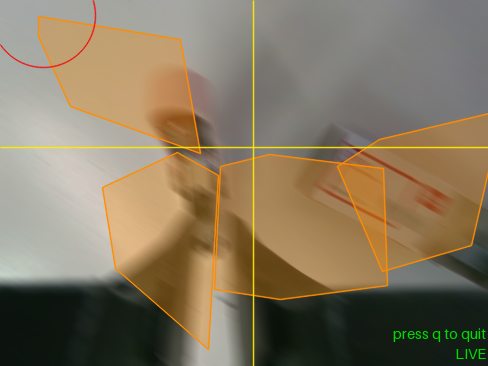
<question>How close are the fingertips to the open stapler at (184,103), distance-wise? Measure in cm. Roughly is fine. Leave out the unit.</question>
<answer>6</answer>
